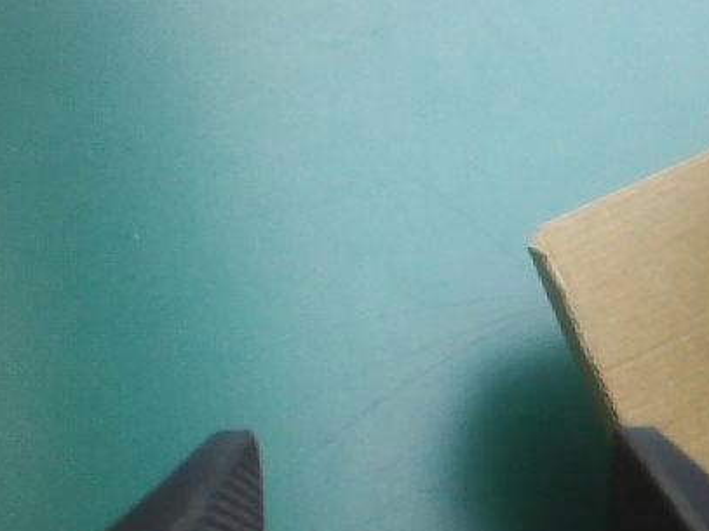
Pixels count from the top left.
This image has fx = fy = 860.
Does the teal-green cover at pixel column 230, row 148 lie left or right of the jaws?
left

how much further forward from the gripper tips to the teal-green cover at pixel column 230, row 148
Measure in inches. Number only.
12

